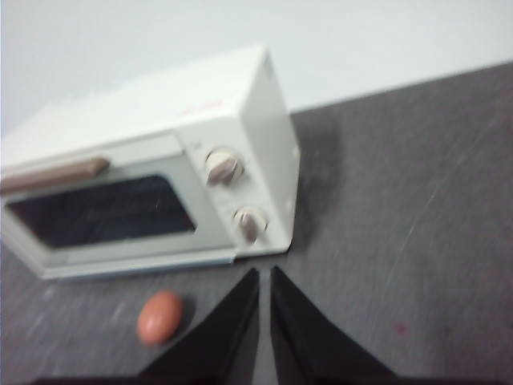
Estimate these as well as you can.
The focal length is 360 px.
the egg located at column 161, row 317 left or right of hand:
left
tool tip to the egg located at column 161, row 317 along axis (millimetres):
201
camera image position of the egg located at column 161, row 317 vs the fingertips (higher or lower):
lower
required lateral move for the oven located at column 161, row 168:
left
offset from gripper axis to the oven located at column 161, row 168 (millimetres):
101 to the left, then 37 down
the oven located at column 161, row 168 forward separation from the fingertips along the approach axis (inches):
9
